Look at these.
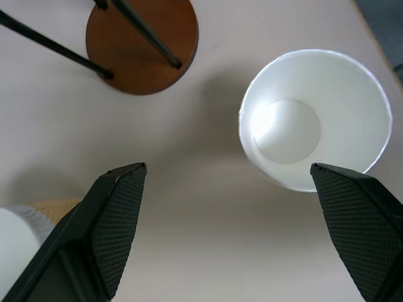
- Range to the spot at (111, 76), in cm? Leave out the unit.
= 22.8
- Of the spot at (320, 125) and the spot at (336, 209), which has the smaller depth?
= spot at (336, 209)
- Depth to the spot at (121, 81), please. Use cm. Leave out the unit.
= 23.0
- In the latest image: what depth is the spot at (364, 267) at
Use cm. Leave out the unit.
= 7.1
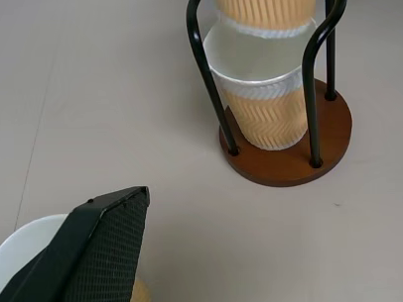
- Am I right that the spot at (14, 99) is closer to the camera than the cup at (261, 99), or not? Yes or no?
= no
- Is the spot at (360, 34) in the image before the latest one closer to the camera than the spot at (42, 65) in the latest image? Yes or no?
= yes
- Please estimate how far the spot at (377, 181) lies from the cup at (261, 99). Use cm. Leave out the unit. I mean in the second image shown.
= 11.6
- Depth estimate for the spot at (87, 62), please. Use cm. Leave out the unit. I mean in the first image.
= 19.4
